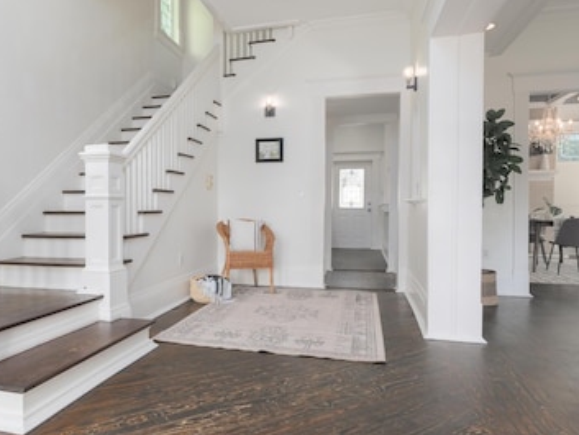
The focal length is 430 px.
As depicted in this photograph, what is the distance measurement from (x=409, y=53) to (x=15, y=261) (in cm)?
463

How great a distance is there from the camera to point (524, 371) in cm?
278

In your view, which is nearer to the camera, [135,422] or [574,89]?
[135,422]

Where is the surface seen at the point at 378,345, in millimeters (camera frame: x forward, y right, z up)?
(3133, 592, -895)

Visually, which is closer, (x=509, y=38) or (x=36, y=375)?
(x=36, y=375)

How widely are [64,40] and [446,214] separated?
376 centimetres

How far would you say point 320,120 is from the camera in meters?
5.38

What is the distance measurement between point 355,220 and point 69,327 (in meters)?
8.06

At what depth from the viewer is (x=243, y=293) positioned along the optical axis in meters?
4.84

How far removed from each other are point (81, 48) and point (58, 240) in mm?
2090

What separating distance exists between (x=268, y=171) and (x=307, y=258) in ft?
3.93

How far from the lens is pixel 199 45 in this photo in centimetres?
725

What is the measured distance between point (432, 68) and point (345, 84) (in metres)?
1.94

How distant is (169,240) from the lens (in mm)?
4072

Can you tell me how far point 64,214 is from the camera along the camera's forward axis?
3536 mm

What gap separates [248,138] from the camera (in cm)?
552

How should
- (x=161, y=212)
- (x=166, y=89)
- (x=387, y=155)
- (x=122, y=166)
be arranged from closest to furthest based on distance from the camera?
1. (x=122, y=166)
2. (x=161, y=212)
3. (x=166, y=89)
4. (x=387, y=155)

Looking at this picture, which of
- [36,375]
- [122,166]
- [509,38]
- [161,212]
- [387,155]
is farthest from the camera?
[387,155]

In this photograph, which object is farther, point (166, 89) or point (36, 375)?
point (166, 89)

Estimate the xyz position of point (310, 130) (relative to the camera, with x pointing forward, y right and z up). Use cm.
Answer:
(539, 22, 108)

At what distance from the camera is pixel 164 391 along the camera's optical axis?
221 centimetres

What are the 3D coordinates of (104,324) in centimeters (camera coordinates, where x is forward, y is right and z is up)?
(272, -124, -70)

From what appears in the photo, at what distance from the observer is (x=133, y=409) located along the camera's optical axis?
78.6 inches
